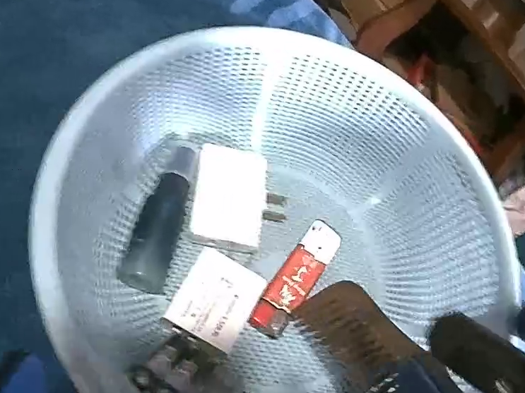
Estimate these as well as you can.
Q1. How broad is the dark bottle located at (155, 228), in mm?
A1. about 24 millimetres

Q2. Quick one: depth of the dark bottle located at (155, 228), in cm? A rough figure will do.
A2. about 23 centimetres

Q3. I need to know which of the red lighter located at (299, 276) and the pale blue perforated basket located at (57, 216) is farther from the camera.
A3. the red lighter

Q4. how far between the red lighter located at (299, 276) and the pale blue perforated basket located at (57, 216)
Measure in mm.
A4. about 143 millimetres

